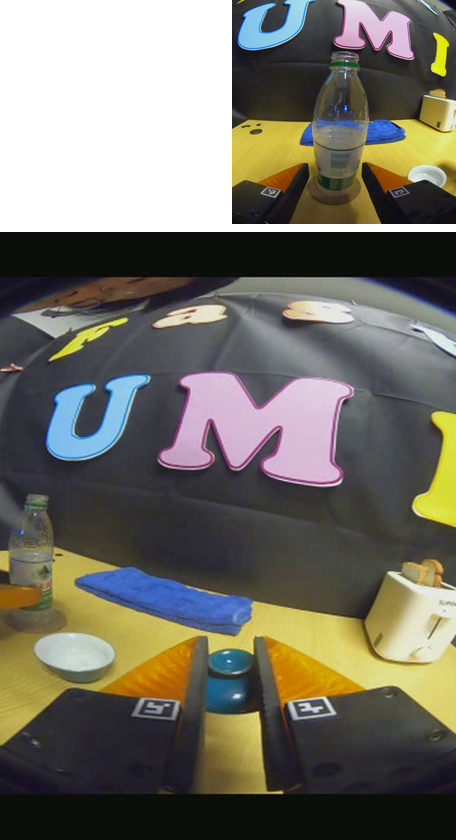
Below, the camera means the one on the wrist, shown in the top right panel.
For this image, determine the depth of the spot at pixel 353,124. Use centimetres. 10.7
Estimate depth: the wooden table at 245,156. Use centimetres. 20.3
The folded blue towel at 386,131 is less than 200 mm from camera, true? No
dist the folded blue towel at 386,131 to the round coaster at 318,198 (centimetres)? 31.4
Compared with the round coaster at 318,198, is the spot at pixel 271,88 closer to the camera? No
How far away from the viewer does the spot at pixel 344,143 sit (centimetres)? 10.7
